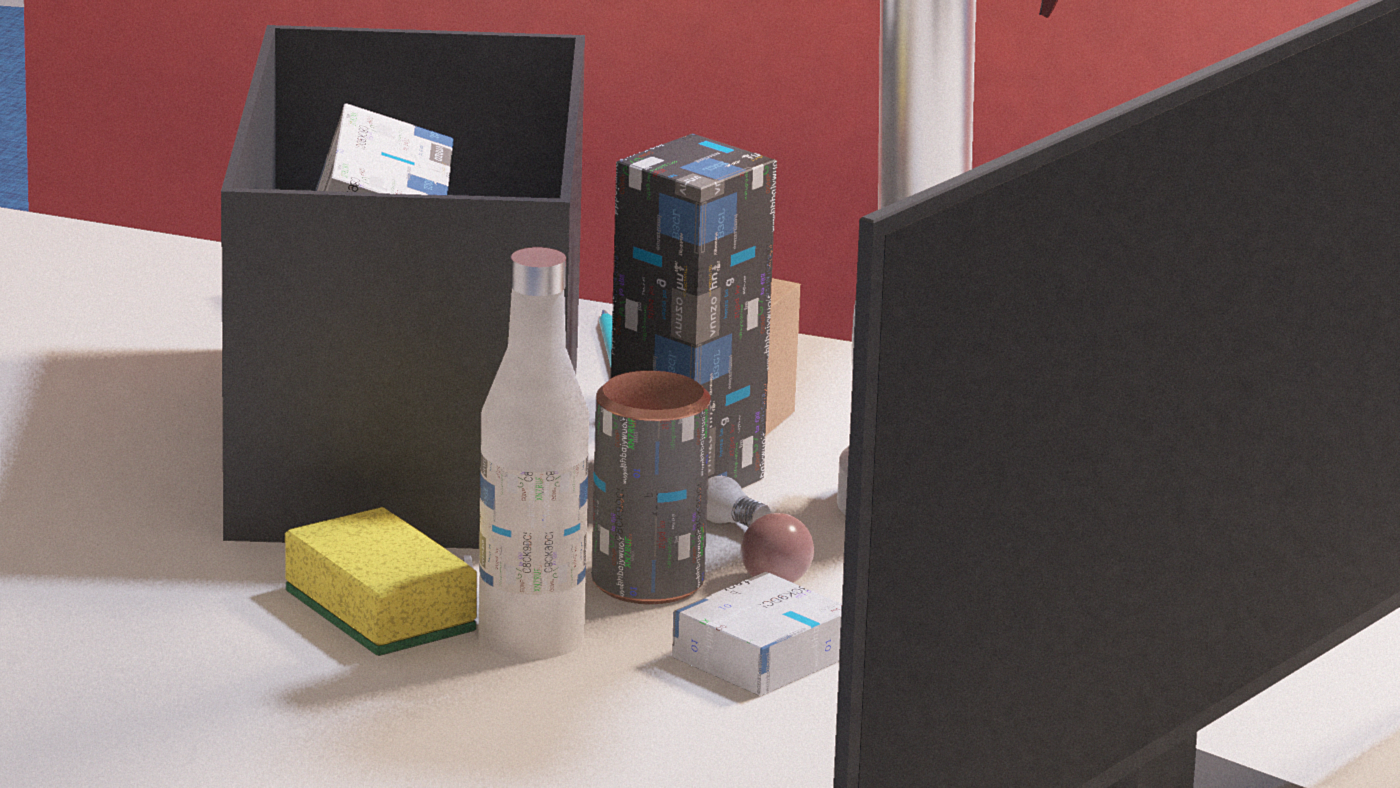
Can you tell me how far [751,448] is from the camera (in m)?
3.013

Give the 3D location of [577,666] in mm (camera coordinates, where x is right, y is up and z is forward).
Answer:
(-69, -153, 2783)

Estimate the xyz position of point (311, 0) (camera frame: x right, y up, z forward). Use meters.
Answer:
(-0.284, 0.287, 3.617)

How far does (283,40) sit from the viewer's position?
311.3cm

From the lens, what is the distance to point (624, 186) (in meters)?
2.942

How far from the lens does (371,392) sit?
9.470ft

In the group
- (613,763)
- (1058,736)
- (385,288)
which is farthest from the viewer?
(385,288)

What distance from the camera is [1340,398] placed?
2.589 m

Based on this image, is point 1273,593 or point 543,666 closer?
point 1273,593

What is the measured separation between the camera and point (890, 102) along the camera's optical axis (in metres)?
2.826

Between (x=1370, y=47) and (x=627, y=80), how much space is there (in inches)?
43.90

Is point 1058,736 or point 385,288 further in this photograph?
point 385,288

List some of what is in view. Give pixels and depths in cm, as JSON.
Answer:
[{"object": "bulb", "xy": [732, 503], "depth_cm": 294.9}, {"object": "sponge", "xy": [381, 581], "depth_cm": 278.8}]

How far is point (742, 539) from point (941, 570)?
1.876 ft

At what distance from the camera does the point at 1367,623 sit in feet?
8.806

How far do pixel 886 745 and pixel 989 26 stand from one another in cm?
121.0

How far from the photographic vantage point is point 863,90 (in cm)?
349.8

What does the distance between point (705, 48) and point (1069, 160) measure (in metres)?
1.235
